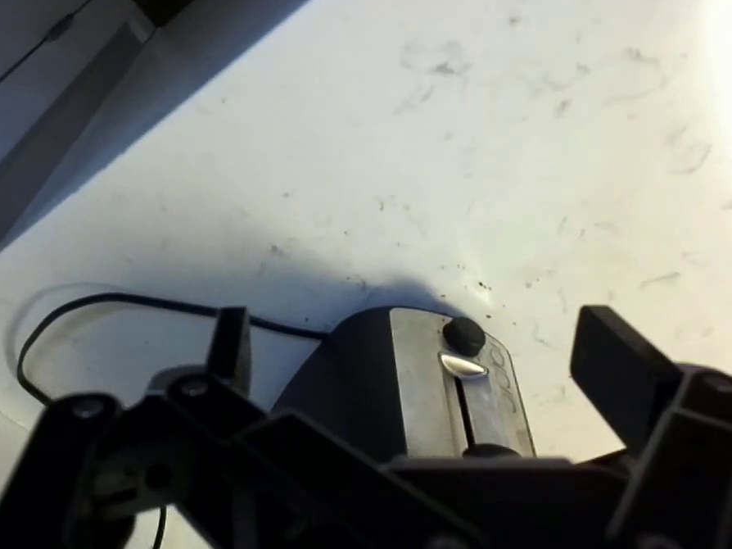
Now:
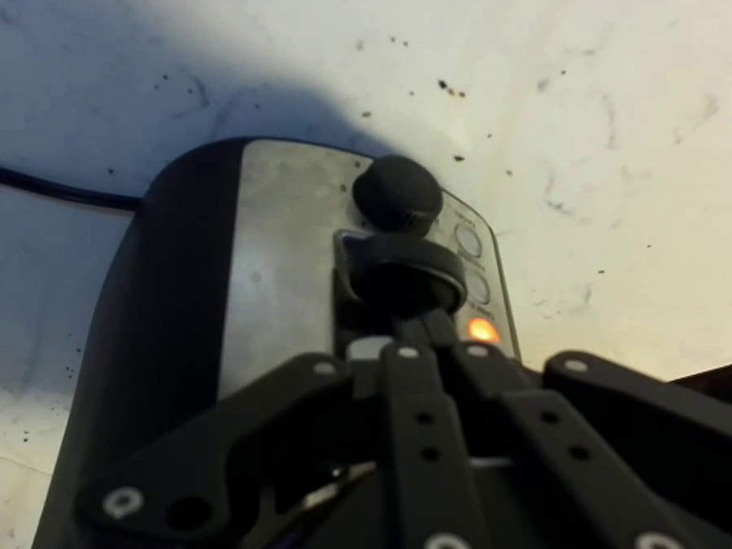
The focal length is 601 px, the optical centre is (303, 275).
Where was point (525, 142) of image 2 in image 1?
[521, 309]
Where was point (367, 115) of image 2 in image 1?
[443, 296]
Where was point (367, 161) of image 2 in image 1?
[448, 318]
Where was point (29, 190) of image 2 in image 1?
[261, 328]
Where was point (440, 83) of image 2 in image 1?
[479, 283]
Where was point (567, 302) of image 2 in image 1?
[551, 395]
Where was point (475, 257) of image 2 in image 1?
[501, 365]
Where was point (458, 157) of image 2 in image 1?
[488, 316]
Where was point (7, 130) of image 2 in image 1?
[261, 299]
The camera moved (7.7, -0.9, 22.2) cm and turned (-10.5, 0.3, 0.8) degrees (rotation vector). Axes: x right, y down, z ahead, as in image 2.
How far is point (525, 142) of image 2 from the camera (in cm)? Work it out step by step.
In image 1: (521, 309)
Lens distortion: small
Corrected for the turn = (521, 309) rotated by (10.5, -0.3, -0.8) degrees = (519, 195)
Disparity in y = 195 - 142 = 53 px
Pixels from centre = 195 - 275 = -80 px
Depth = (focal length * move down - pixels from centre * move ahead) / disparity = (601 * (-0.9) - (-80) * 22.2) / 53 = (-540.9 - (-1776)) / 53 = 1235.1 / 53 = 23.3 cm
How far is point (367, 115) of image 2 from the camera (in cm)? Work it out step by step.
In image 1: (443, 296)
Lens distortion: small
Corrected for the turn = (443, 296) rotated by (10.5, -0.3, -0.8) degrees = (441, 183)
Disparity in x = 441 - 367 = 74 px
Pixels from centre = 441 - 303 = 138 px
Depth = (focal length * move right - pixels from centre * move ahead) / disparity = (601 * 7.7 - 138 * 22.2) / 74 = (4627.7 - 3063.6) / 74 = 1564.1 / 74 = 21.1 cm
